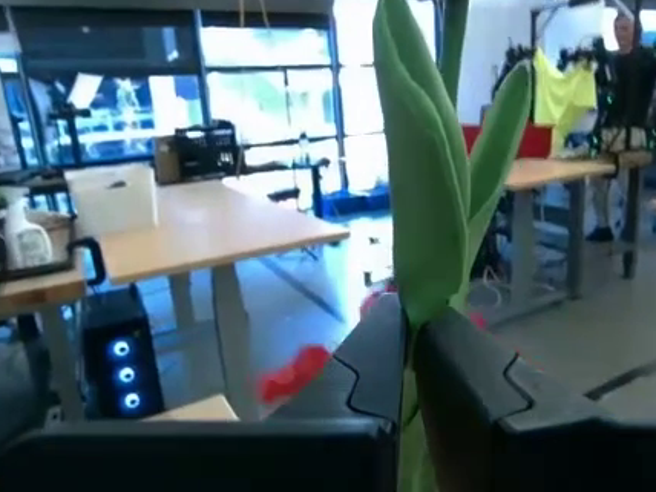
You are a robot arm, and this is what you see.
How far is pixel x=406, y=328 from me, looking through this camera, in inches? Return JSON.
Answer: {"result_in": 3.5}
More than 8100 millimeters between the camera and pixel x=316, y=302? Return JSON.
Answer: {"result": false}
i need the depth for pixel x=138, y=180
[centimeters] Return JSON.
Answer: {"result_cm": 197.1}
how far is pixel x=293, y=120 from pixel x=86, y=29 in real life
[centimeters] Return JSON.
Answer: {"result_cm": 193.6}
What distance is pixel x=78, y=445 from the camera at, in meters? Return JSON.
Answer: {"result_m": 0.035}
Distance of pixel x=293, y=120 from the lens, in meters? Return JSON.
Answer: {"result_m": 4.912}
